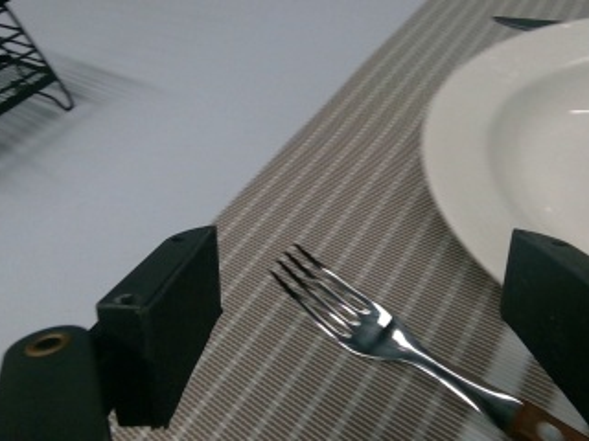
Question: What's the straight distance from pixel x=35, y=318 over to the fork @ x=374, y=329? Round it. Don't use digits.
Answer: Seventeen centimetres.

Question: What's the straight distance from pixel x=536, y=63 over to pixel x=41, y=340? Round it. Don't use digits.
Answer: Twenty-four centimetres.

Question: What's the straight distance from pixel x=413, y=351 over to pixel x=400, y=63? Round it. Don't use digits.
Answer: Twenty-one centimetres.

Question: What's the straight distance from pixel x=186, y=89 over to pixel x=352, y=78? Round it. Don't use digits.
Answer: Thirteen centimetres.

Question: Which is closer to where the photo was taken from, pixel x=186, y=89 or the fork @ x=374, y=329?
Answer: The fork @ x=374, y=329.

